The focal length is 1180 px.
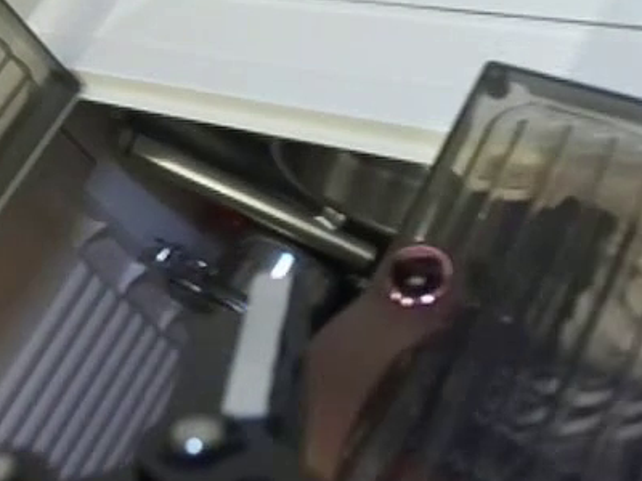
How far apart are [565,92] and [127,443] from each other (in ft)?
1.122

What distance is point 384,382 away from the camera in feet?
0.989

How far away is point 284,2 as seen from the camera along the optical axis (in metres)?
0.408

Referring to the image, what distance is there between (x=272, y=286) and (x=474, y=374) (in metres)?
0.160

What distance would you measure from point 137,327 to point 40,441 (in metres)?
0.069

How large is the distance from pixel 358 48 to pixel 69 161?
0.176m

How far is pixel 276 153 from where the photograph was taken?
0.437 meters

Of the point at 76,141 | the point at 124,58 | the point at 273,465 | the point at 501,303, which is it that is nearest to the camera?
the point at 273,465

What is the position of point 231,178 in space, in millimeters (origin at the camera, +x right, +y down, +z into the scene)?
(-36, -26, 489)

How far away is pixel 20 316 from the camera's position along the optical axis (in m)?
0.526

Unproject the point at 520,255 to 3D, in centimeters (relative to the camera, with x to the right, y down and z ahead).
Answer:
(5.5, 0.4, 31.9)

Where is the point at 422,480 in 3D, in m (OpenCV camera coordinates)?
(0.025, 0.059, 0.290)

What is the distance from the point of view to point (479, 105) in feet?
1.113

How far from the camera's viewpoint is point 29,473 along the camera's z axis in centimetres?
11.1

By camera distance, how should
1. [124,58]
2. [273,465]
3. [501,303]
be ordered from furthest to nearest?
1. [124,58]
2. [501,303]
3. [273,465]

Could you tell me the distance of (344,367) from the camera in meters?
0.303

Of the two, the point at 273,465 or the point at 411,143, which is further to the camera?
the point at 411,143

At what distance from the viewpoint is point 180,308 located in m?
0.584

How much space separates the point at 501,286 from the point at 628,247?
0.035m

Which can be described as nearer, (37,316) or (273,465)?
(273,465)

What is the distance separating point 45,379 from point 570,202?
305mm

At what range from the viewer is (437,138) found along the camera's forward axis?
345mm

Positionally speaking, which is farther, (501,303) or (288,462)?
(501,303)
